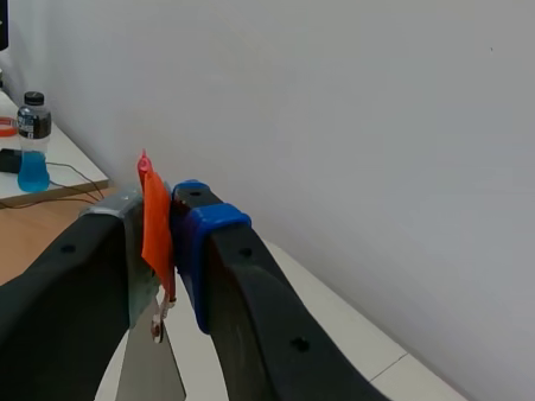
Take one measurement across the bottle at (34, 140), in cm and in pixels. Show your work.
Real span ≈ 22.4 cm
Edges: (34, 91), (34, 191)
Span in pixels = 191 − 91 = 100 px
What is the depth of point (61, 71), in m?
1.265
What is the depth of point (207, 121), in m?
0.842
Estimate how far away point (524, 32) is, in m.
0.455
